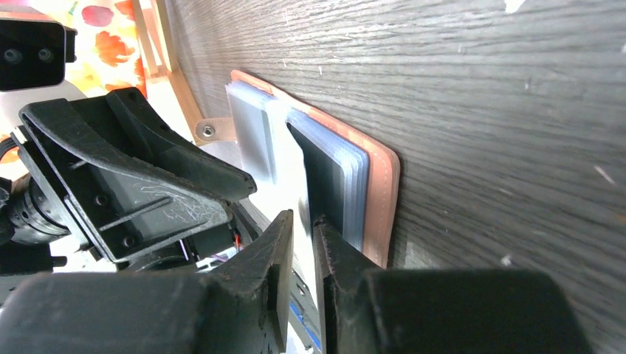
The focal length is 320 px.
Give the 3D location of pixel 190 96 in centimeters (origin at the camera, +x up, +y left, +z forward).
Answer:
(11.8, 16.7, 44.7)

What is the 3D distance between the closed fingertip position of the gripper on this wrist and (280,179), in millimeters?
36

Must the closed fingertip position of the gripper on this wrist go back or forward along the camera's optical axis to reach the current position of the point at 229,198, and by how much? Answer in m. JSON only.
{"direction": "forward", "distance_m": 0.060}

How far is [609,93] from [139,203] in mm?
203

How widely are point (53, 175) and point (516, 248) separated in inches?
8.96

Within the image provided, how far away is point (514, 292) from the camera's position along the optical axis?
3.3 centimetres

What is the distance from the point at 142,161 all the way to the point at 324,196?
112 mm

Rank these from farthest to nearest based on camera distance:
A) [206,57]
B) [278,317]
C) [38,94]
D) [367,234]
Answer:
[206,57] → [38,94] → [367,234] → [278,317]

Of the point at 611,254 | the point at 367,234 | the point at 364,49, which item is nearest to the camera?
the point at 611,254

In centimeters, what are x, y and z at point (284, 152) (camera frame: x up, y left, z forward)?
(1.4, 1.2, 16.0)

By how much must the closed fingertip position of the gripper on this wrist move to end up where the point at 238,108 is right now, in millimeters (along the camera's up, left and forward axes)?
(64, 41, 52)

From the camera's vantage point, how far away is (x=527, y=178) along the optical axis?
0.230 ft

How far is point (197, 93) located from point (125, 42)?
4.17 inches

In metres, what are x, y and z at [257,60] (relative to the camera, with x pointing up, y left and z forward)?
(0.072, 0.031, 0.191)

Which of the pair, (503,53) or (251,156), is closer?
(503,53)

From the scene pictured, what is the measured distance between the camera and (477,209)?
0.279 ft

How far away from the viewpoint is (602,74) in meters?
0.053

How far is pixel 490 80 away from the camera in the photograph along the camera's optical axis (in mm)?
70

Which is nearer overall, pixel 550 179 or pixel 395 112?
pixel 550 179

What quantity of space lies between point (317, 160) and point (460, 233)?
6.4 cm

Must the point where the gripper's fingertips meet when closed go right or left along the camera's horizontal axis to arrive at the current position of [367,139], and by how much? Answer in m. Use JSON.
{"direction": "right", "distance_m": 0.024}

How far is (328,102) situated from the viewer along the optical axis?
0.442 ft

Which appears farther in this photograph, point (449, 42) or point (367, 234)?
point (367, 234)

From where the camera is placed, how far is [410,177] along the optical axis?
0.105m

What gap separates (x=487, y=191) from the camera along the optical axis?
80mm

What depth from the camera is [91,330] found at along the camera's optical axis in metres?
0.030
